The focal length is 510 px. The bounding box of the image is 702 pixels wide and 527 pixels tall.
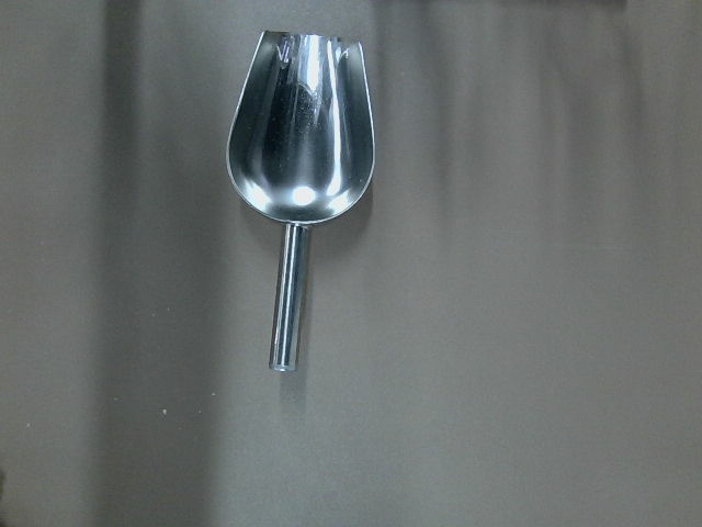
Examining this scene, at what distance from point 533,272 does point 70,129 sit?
35.6cm

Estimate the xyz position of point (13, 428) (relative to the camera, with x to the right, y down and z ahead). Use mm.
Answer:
(-244, 120, 364)

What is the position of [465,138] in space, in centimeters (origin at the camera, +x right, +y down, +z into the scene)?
(8.5, -9.2, 38.1)

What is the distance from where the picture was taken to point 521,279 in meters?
0.385

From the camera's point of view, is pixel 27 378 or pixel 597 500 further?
pixel 597 500

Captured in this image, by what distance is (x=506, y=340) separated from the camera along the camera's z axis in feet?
1.262

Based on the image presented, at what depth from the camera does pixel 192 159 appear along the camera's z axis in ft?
1.213

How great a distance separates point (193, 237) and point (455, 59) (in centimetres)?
23.5

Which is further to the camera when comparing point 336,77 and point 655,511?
point 655,511

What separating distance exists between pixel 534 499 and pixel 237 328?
0.854ft

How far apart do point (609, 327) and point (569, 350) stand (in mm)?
36

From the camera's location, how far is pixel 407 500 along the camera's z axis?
381 mm

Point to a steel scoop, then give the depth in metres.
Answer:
(299, 144), 0.349 metres

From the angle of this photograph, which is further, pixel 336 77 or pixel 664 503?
pixel 664 503

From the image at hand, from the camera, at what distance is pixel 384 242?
1.241 ft

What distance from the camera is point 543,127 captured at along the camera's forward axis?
0.384m

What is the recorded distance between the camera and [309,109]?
0.352 m

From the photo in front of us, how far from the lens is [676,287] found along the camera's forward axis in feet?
1.287
